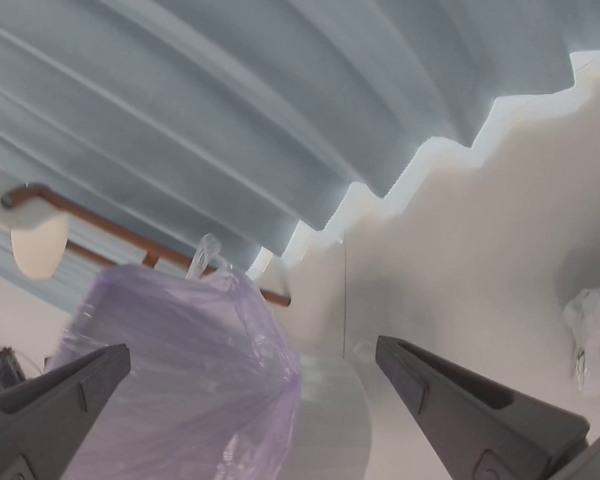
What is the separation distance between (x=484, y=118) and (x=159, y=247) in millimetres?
734

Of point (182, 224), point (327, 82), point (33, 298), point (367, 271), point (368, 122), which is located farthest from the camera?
point (33, 298)

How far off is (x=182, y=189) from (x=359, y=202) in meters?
0.461

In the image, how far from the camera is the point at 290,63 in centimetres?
40.1

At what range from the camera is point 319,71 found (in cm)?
42.6

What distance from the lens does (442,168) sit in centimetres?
54.4

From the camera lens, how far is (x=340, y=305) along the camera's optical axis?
1.943 feet

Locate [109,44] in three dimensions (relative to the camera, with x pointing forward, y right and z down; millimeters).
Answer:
(350, -355, -375)

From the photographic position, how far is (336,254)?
683mm

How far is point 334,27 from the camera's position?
14.87 inches

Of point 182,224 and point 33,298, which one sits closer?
point 182,224

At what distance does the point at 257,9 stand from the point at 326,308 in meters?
0.610

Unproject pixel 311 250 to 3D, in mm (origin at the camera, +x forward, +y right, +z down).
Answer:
(768, 32, 29)

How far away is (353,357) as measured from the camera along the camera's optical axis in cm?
50.2

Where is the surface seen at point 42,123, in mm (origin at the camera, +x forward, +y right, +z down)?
(488, -709, -319)

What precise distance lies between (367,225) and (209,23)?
0.531 metres

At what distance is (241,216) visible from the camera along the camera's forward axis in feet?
2.380

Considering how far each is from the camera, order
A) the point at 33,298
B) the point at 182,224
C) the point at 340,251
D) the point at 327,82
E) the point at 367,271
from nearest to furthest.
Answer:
1. the point at 327,82
2. the point at 367,271
3. the point at 340,251
4. the point at 182,224
5. the point at 33,298

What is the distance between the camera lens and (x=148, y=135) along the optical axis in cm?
54.8

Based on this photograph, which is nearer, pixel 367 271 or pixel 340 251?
pixel 367 271

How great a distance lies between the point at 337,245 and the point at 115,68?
0.647 m

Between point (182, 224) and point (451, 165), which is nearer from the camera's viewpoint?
point (451, 165)

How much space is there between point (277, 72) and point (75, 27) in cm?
42.0
